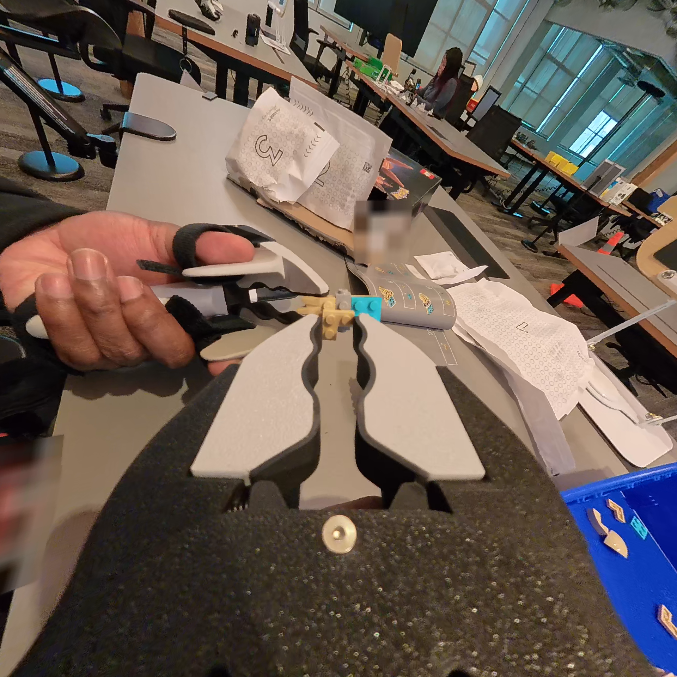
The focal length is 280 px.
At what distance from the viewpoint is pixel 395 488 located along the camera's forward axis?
0.234ft

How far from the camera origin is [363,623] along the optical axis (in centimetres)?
4.0

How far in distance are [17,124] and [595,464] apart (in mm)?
2805

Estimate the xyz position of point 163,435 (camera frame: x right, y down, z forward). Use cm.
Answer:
(-4.3, 2.4, 7.0)

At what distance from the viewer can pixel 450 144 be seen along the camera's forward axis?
2.253 meters

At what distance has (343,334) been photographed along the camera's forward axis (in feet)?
1.067

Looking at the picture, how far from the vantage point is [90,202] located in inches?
56.75

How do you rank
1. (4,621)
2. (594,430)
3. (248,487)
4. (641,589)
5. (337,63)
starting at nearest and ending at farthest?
(248,487), (4,621), (641,589), (594,430), (337,63)

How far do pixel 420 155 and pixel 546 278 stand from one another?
1967 mm

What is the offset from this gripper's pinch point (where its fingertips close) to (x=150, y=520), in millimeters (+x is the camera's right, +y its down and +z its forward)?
(-36, 45, -90)

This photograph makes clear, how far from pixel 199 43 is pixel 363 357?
6.376 feet

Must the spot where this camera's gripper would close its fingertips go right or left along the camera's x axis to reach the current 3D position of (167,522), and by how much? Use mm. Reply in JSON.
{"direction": "left", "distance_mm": 33}

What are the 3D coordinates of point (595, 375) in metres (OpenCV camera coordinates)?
(0.418, 0.060, 0.461)

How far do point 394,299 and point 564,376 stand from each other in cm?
25.3

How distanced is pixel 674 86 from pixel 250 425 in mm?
8107

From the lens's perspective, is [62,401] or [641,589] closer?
[62,401]

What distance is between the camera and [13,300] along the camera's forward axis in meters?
0.152

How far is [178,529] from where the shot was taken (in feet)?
0.175

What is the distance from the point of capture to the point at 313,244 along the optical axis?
41.7 cm

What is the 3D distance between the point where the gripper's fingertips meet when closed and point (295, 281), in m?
0.033

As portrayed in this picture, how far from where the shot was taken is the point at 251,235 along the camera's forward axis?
0.586 ft

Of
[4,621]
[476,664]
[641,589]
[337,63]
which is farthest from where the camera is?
[337,63]

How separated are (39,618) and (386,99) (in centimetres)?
381.3

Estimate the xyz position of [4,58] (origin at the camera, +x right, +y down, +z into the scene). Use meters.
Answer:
(-0.406, -0.341, 0.345)

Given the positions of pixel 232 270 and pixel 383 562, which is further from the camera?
pixel 232 270

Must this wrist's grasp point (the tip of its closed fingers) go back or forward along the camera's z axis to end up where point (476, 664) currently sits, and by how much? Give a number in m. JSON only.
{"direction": "back", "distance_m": 0.107}

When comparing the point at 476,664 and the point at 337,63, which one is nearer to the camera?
the point at 476,664
